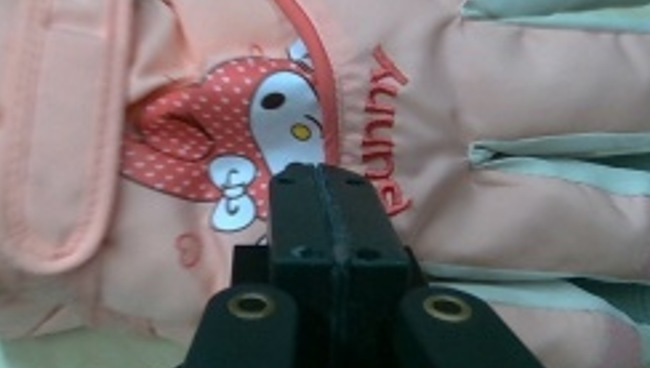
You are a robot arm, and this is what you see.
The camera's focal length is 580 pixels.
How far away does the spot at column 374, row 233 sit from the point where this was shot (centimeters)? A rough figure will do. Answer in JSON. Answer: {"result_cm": 8}
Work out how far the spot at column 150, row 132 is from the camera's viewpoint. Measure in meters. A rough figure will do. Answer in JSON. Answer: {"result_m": 0.12}
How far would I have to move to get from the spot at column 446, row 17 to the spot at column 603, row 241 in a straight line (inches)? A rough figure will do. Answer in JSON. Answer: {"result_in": 2}
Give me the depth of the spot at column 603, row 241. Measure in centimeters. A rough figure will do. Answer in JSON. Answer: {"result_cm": 11}
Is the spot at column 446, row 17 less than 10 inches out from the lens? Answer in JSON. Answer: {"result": true}
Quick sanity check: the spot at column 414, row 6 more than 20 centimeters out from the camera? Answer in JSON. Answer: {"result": false}
